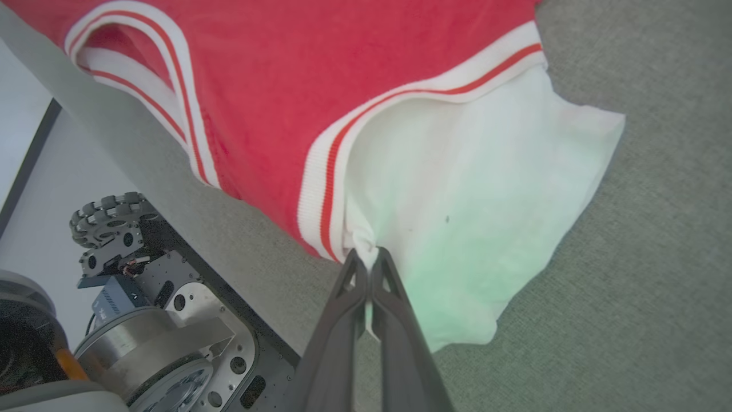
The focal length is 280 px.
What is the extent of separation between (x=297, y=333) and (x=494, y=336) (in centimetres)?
10.7

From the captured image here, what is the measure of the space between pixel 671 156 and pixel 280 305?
203mm

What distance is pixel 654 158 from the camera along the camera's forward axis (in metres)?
0.11

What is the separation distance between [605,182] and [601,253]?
30 mm

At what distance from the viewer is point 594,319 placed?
0.395 feet

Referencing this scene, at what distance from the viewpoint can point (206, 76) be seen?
0.460 ft

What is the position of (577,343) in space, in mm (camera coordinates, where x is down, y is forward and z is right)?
(61, 122, 95)

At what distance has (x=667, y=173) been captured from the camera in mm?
112

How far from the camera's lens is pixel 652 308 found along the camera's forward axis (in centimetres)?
11.4

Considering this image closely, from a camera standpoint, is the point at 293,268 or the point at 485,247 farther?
the point at 293,268

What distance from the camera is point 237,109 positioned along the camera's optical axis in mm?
138

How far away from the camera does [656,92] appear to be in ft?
0.37

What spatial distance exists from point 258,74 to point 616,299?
197 millimetres

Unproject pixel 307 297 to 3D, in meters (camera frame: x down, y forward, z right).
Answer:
(0.052, 0.164, -0.033)

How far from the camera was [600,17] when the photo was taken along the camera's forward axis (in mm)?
119

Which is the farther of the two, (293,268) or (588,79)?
(293,268)

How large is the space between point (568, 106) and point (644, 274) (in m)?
0.08

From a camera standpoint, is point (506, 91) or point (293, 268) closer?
point (506, 91)

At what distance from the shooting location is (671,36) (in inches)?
4.38

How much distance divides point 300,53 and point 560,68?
0.411ft

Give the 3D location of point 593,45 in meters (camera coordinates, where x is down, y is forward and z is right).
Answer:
(-0.071, 0.120, 0.101)
